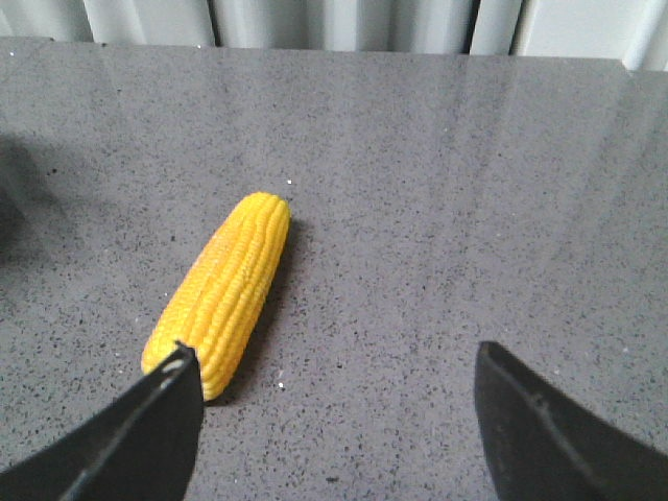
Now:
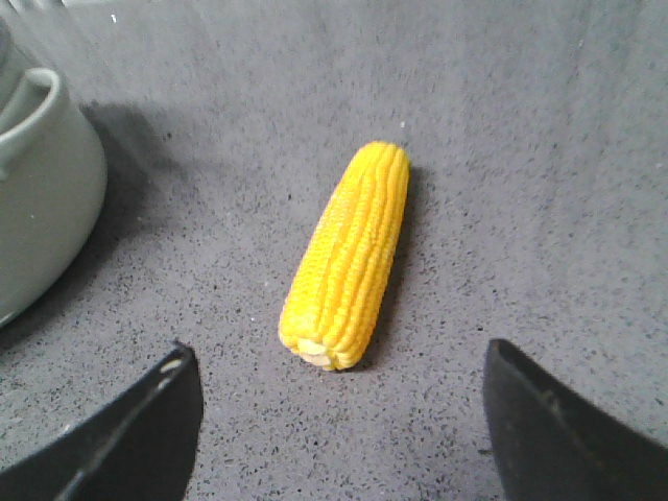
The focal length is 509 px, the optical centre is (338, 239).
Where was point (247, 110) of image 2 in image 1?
[141, 154]
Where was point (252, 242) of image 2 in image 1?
[127, 279]
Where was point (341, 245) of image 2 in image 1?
[215, 280]
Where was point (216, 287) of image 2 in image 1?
[82, 321]
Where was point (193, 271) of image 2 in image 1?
[59, 305]
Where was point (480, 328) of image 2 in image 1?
[340, 365]
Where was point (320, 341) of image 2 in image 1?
hidden
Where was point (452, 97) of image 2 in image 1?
[335, 163]
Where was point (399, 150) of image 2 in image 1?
[281, 202]
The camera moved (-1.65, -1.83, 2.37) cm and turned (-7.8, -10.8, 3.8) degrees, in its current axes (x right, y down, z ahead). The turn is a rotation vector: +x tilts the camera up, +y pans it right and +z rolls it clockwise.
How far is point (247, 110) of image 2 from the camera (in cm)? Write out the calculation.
In image 1: (141, 154)
Lens distortion: small
With the camera's turn undone = (141, 154) rotated by (7.8, 10.8, -3.8) degrees = (234, 97)
Disparity in x = 234 − 247 = -13 px
Pixels from centre = 234 − 338 = -104 px
Depth = (focal length × move right − pixels from centre × move ahead) ÷ disparity = (509 × (-1.65) − (-104) × 2.37) ÷ (-13) = (-839.85 − (-246.48)) ÷ (-13) = -593.37 ÷ (-13) = 45.6 cm
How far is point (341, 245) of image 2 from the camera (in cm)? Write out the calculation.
In image 1: (215, 280)
Lens distortion: small
With the camera's turn undone = (215, 280) rotated by (7.8, 10.8, -3.8) degrees = (314, 215)
Disparity in y = 215 − 245 = -30 px
Pixels from centre = 215 − 239 = -24 px
Depth = (focal length × move down − pixels from centre × move ahead) ÷ disparity = (509 × (-1.83) − (-24) × 2.37) ÷ (-30) = (-931.47 − (-56.88)) ÷ (-30) = -874.59 ÷ (-30) = 29.2 cm
